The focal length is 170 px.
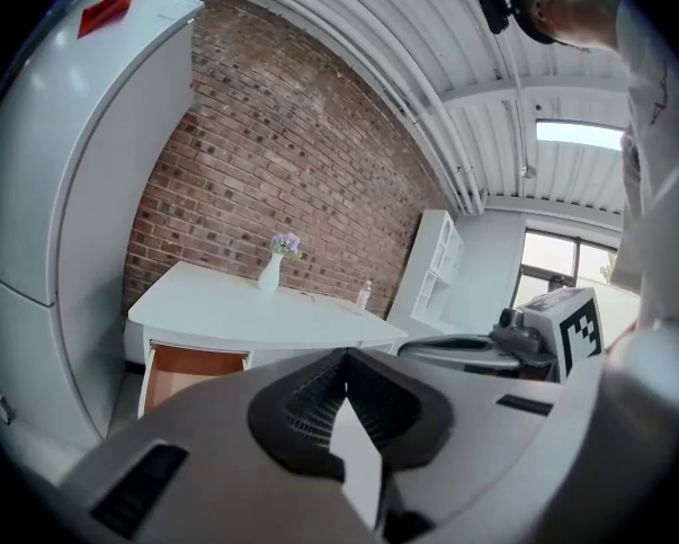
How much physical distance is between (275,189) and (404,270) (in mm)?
1562

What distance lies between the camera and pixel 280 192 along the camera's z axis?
92.4 cm

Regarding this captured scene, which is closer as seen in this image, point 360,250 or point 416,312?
point 360,250

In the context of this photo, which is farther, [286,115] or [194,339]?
[286,115]

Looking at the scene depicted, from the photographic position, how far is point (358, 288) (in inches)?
59.02

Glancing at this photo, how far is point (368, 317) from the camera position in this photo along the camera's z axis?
3.665ft

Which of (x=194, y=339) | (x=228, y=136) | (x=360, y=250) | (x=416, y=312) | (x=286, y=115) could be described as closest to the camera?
(x=194, y=339)

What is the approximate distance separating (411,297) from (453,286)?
1.271 m

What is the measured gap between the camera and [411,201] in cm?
166.9

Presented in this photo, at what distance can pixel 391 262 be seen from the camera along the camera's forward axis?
1.688 metres

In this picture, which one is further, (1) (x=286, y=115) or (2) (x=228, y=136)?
(1) (x=286, y=115)

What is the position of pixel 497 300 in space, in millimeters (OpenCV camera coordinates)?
(2276, 426, 1903)

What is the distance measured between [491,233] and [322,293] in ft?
9.252

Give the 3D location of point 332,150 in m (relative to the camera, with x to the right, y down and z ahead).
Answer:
(-0.053, -0.845, 1.028)

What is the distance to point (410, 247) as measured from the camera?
6.034 ft

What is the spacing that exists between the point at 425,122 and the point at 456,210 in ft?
6.095

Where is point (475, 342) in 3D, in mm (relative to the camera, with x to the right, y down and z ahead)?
(139, 74, 139)

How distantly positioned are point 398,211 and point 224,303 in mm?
1598

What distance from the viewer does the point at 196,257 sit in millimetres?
746

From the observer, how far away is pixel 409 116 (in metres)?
1.181

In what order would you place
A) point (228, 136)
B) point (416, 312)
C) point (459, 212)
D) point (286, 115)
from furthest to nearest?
point (459, 212) → point (416, 312) → point (286, 115) → point (228, 136)

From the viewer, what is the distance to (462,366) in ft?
0.353

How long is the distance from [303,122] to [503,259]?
3033 mm
